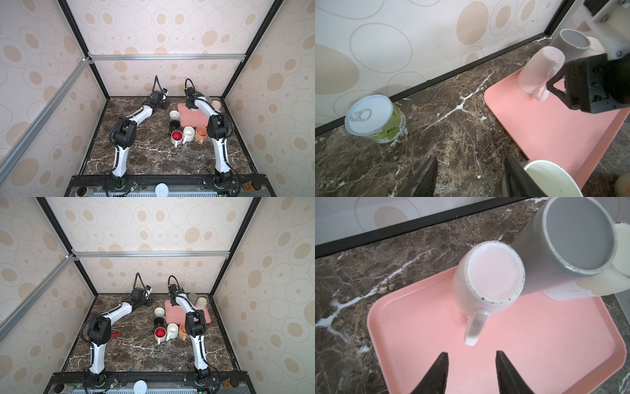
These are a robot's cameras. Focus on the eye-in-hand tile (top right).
Q1. Could you tell me how far to the left or right the upright cream mug seen at (554, 178) is from the fingers?
A1. Right by 122 mm.

Q2. How far is the upright cream mug seen at (554, 178) beyond where the jaws currently end, along the gripper axis?
A2. 32 mm.

Q3. Up or down, in the image from the gripper's camera, to point the fingers at the upright cream mug seen at (554, 178)?
A3. Down.

